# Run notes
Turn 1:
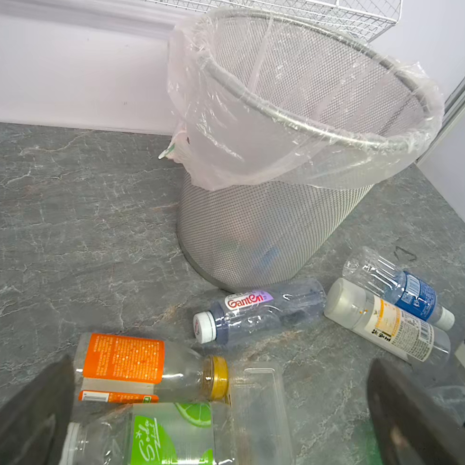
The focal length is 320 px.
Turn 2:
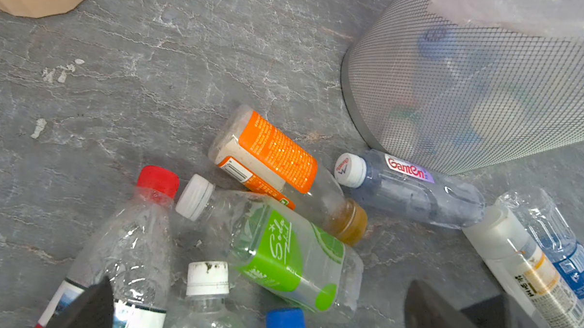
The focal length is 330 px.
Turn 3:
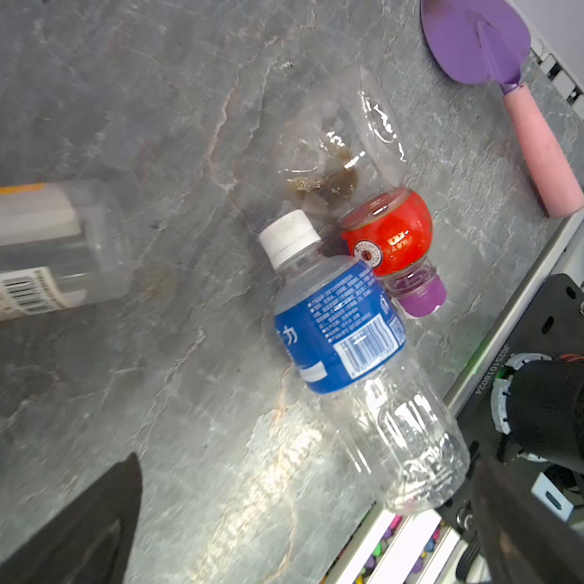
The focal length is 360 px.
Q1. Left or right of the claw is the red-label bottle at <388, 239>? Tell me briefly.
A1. Hmm, right.

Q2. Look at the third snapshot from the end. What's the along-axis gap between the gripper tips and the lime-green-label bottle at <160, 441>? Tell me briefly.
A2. 10 cm along the approach axis.

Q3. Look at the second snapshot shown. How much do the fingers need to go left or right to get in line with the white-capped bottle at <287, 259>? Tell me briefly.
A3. My estimate is 3 cm right.

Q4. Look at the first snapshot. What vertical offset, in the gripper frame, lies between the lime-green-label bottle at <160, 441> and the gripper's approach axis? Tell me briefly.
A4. Looks like 22 cm down.

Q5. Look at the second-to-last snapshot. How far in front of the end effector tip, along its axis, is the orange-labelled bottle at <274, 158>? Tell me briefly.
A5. Approx. 18 cm.

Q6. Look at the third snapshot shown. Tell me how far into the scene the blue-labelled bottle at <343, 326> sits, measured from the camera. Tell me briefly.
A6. The depth is 18 cm.

